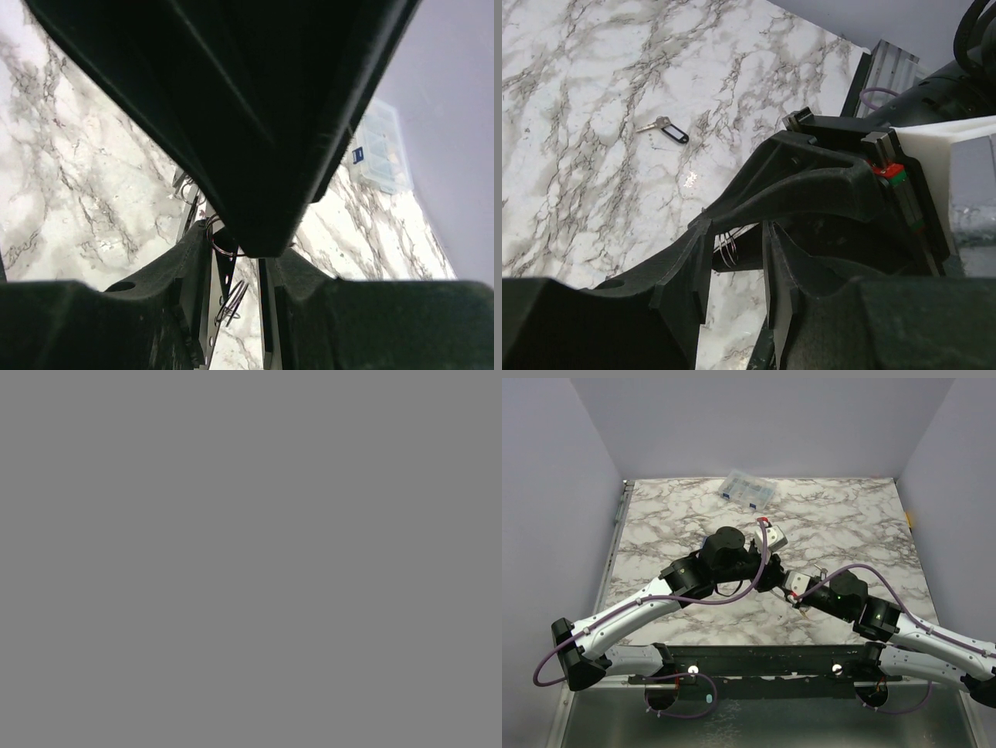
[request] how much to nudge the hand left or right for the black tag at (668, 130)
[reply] Estimate: 12 cm left.
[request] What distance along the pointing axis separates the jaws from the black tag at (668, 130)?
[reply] About 29 cm, forward only.
